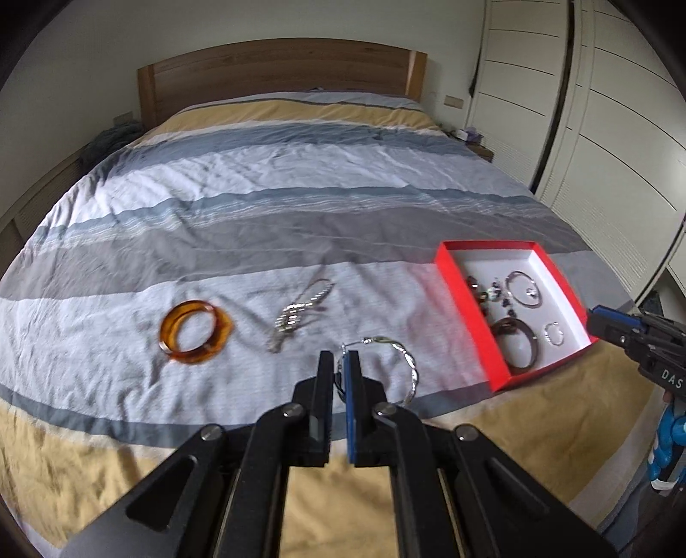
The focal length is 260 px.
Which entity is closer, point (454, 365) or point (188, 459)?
point (188, 459)

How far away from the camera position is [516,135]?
1191mm

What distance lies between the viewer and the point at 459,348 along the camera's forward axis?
0.868ft

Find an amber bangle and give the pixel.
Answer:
(195, 339)

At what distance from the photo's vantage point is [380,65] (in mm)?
1199

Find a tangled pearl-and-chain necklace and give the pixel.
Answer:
[289, 315]

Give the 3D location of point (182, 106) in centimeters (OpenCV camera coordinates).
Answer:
(-96.4, -112.0, 110.5)

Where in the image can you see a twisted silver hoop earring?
(407, 365)

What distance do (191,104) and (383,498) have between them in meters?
1.86

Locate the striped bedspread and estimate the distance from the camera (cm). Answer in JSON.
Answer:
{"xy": [300, 206], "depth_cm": 44.1}

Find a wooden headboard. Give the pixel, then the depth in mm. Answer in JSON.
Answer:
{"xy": [279, 69], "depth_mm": 1116}

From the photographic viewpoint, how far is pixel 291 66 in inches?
44.00

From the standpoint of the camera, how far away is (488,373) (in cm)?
24.0

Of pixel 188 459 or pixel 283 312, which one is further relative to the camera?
pixel 283 312

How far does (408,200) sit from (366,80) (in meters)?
1.37

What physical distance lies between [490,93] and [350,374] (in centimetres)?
213.7

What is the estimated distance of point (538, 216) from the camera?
1.777 feet

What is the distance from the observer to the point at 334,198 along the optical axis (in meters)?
0.48

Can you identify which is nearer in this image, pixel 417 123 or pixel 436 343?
pixel 436 343

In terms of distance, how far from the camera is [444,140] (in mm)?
990

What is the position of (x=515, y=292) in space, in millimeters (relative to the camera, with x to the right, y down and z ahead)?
(259, 4, 327)

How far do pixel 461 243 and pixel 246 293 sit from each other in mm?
292
